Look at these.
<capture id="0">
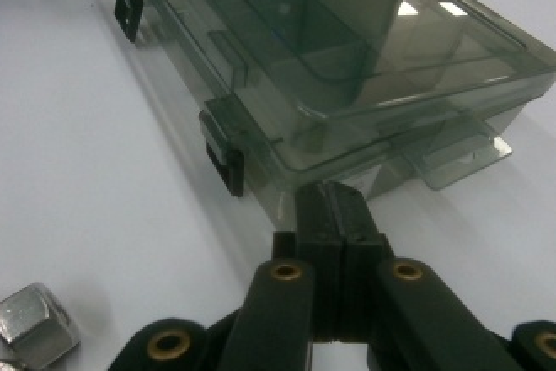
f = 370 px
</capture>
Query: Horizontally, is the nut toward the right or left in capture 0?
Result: left
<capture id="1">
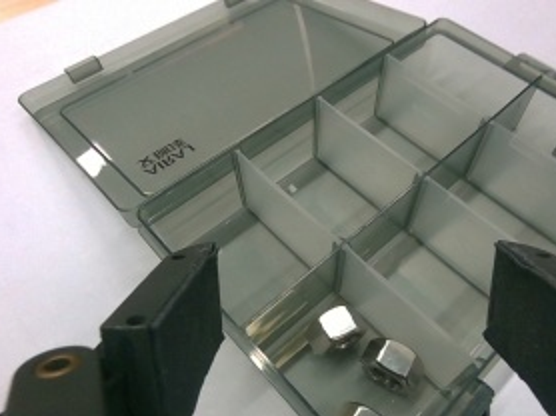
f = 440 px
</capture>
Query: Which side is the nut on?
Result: right
